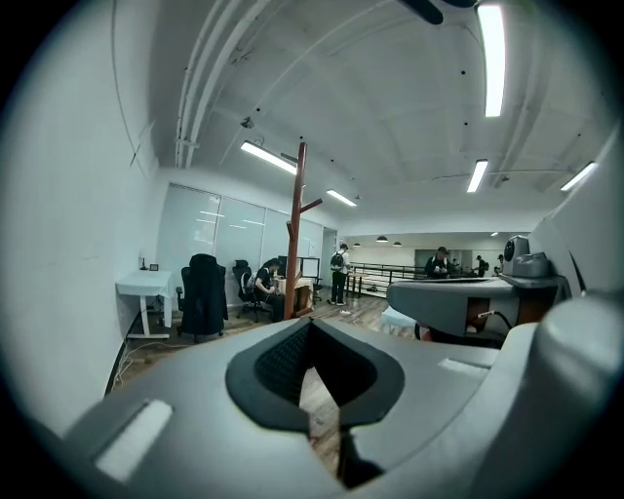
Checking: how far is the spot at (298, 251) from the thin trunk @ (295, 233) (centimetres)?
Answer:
382.8 cm
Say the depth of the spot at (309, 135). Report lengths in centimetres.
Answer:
267.5 cm
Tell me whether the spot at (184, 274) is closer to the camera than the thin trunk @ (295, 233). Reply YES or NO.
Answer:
NO
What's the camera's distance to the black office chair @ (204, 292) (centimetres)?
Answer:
153.1 cm
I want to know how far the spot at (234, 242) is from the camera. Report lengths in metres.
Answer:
2.981 m
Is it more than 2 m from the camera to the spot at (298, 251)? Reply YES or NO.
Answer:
YES
